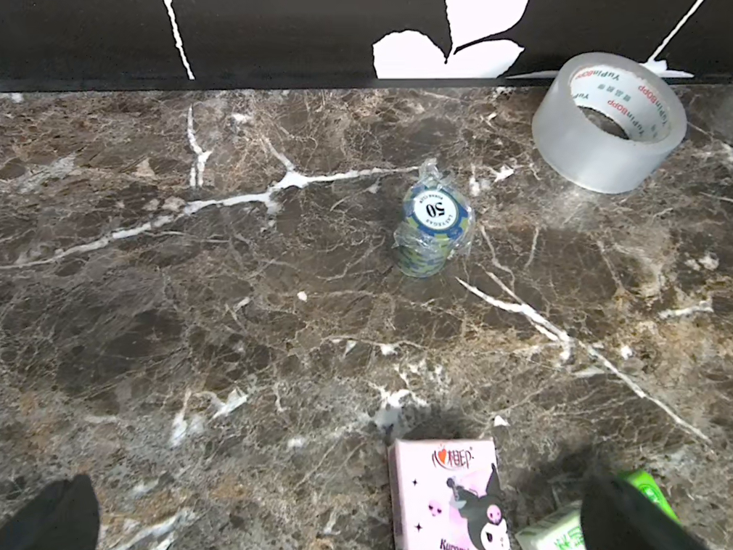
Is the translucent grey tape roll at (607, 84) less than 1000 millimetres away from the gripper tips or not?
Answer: yes
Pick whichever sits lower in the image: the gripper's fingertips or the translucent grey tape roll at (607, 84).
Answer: the gripper's fingertips
